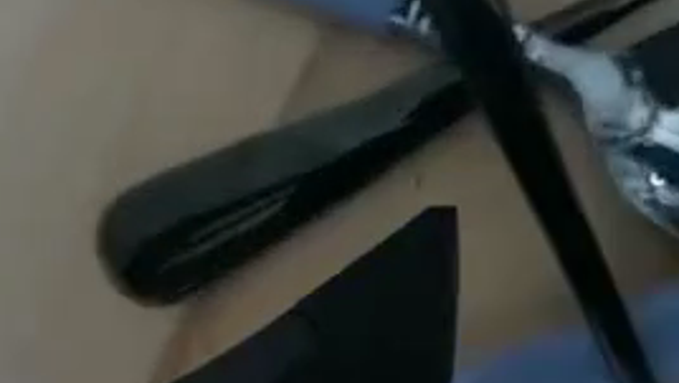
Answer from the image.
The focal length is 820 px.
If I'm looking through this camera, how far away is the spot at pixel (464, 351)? 12.4 centimetres.
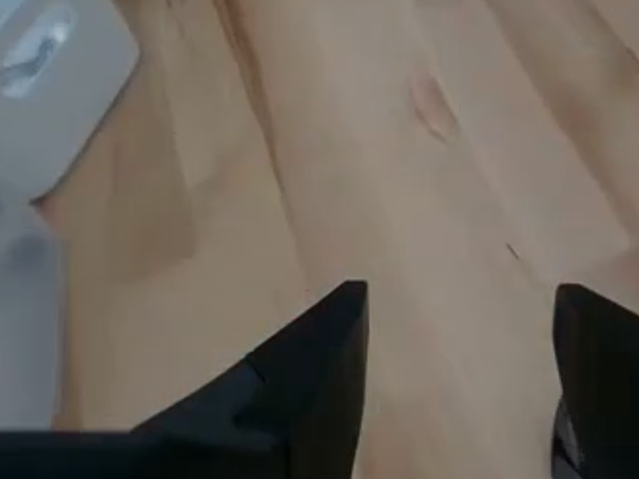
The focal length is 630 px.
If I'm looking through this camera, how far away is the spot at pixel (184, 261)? 30.3 centimetres.
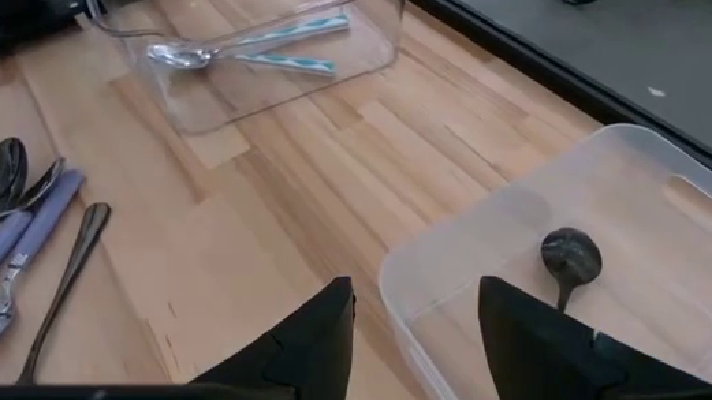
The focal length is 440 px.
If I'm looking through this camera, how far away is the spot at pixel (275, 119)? 41.2 centimetres.
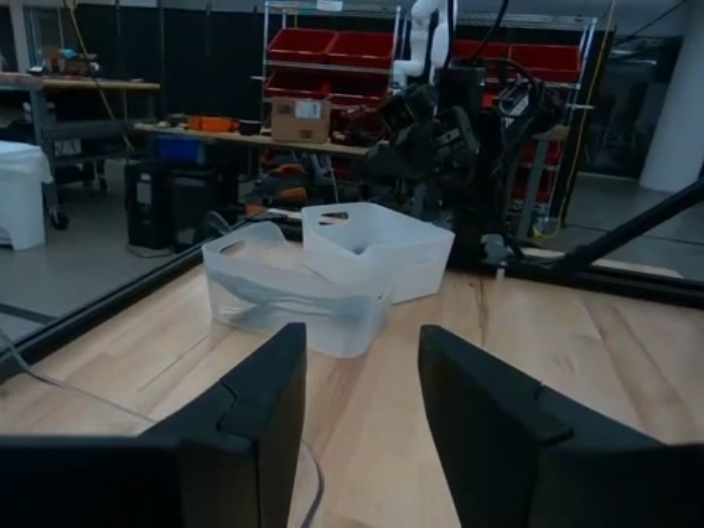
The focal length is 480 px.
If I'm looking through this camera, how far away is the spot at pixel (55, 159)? 317.1 centimetres.
